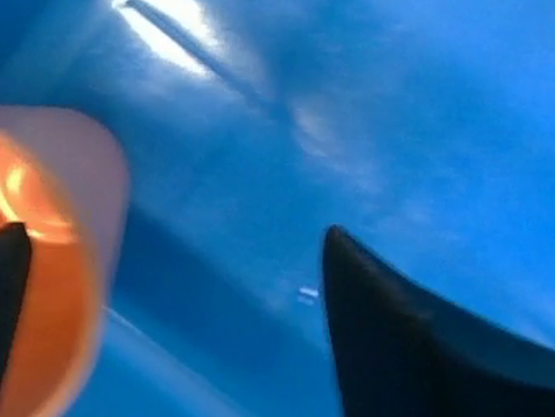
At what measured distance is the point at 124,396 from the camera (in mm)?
265

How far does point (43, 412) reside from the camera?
0.455 feet

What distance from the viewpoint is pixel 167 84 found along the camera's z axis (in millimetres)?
258

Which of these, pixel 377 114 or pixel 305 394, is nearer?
pixel 377 114

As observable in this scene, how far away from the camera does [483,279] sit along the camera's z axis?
0.291m

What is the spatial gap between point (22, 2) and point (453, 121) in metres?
0.174

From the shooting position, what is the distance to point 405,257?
11.26 inches

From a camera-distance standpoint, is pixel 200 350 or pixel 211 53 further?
pixel 200 350

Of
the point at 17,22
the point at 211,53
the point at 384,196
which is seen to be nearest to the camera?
the point at 17,22

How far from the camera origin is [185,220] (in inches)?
10.78

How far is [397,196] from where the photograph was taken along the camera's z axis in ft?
0.915

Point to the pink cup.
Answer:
(66, 173)

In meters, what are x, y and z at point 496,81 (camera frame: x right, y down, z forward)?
(0.087, -0.051, 0.269)

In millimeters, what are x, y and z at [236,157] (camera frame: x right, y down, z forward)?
(-18, -21, 269)

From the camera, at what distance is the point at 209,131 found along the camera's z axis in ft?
0.869

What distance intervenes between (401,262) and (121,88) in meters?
0.139

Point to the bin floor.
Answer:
[463,9]

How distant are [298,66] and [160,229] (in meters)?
0.089

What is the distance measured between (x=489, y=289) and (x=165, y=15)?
0.179m
